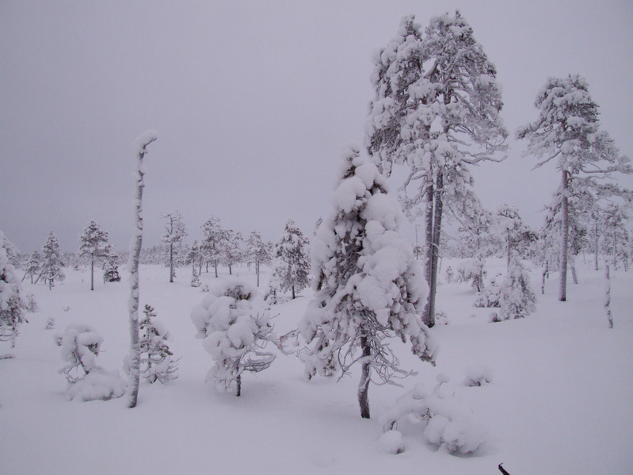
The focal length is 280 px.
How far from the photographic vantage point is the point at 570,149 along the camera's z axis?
13.7 meters

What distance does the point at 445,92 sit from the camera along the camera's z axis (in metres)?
11.4

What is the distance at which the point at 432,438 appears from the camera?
158 inches

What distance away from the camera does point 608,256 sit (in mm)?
9750

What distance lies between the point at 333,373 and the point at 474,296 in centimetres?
2788

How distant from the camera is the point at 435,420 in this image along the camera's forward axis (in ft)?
13.4

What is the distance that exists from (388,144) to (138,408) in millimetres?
11906

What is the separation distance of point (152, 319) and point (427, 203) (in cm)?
1029

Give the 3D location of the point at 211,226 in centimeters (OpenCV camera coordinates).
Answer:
(-1958, -208, 5241)

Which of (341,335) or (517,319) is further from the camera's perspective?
(517,319)

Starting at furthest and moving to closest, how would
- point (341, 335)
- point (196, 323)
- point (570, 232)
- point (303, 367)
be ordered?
point (570, 232) > point (303, 367) > point (196, 323) > point (341, 335)

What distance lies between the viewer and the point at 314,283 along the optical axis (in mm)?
5336

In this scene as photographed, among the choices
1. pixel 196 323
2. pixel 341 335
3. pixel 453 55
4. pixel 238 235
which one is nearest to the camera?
pixel 341 335

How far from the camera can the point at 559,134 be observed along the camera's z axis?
47.3 ft

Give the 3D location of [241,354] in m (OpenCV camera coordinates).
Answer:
(-1.56, 2.42, 5.79)

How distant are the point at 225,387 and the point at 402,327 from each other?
3863 millimetres

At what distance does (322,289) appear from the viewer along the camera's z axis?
18.6 ft

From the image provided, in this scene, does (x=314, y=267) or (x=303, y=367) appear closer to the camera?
(x=314, y=267)

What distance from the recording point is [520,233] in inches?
981

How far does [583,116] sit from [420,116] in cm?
1072

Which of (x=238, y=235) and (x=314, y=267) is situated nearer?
(x=314, y=267)

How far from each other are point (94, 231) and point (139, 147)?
46.6m

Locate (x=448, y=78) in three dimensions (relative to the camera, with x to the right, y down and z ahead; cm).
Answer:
(530, -639, 1129)
